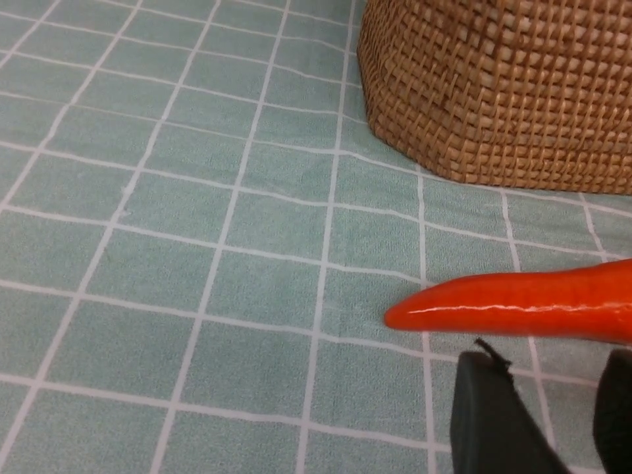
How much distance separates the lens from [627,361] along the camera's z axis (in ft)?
0.355

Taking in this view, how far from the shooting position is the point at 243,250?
0.264 metres

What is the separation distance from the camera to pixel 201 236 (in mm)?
266

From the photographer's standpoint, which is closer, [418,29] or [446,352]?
[446,352]

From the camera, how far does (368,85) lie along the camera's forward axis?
0.353 metres

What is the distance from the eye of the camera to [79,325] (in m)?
0.223

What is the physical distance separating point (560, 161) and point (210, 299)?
0.662 ft

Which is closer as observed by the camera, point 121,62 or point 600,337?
point 600,337

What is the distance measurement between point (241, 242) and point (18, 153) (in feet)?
0.375

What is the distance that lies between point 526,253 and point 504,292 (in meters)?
0.059

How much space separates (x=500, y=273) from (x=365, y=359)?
0.074m

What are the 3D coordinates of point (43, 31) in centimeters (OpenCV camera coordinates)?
(-16.2, -12.2, 35.8)

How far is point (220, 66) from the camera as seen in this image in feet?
1.202

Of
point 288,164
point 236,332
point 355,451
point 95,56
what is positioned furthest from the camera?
point 95,56

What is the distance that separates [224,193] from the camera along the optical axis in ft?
0.944

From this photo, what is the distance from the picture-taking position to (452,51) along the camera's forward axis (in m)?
0.286

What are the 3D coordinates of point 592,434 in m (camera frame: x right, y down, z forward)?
(0.053, 0.038, 0.113)

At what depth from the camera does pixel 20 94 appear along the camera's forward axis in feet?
1.026

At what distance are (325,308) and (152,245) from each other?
79 mm

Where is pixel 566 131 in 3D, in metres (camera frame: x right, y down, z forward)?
(0.129, -0.054, 0.307)

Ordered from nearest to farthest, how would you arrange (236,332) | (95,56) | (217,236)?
(236,332)
(217,236)
(95,56)

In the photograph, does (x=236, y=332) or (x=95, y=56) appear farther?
(x=95, y=56)
